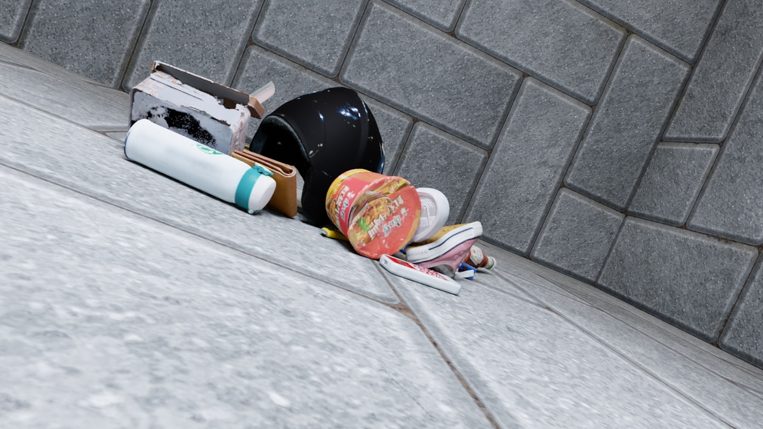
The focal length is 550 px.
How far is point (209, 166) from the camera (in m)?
0.789
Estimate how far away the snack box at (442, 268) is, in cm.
113.8
